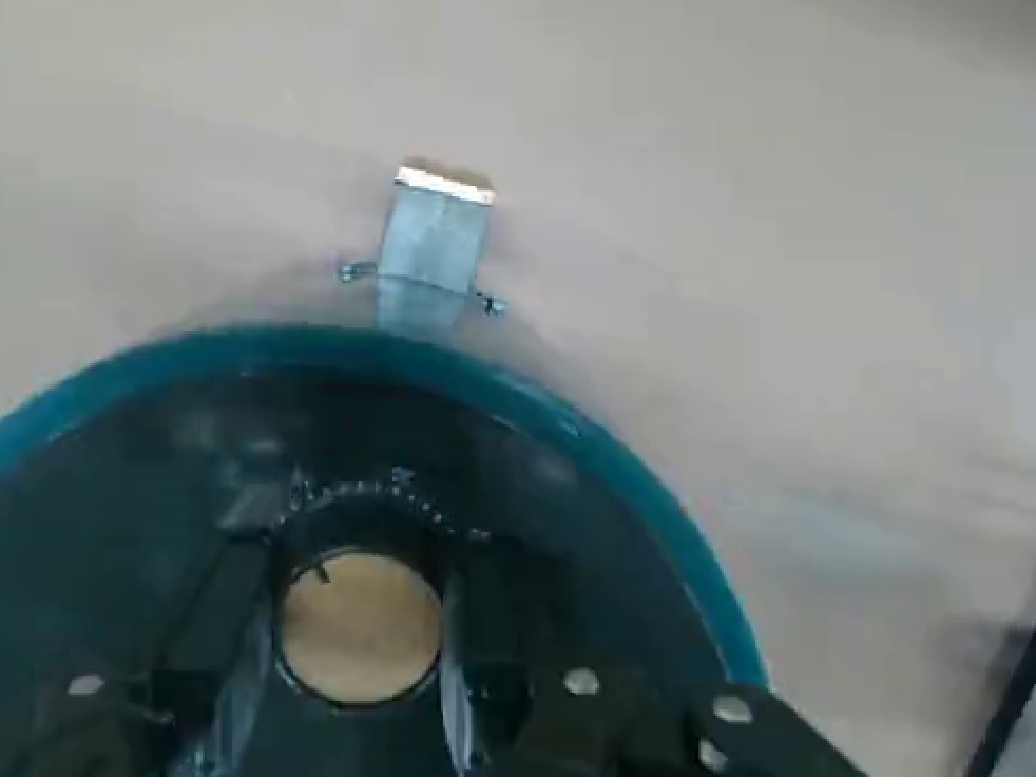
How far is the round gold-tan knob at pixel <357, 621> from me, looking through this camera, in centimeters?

About 15.1 cm.

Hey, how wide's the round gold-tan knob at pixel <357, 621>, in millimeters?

About 31 mm.

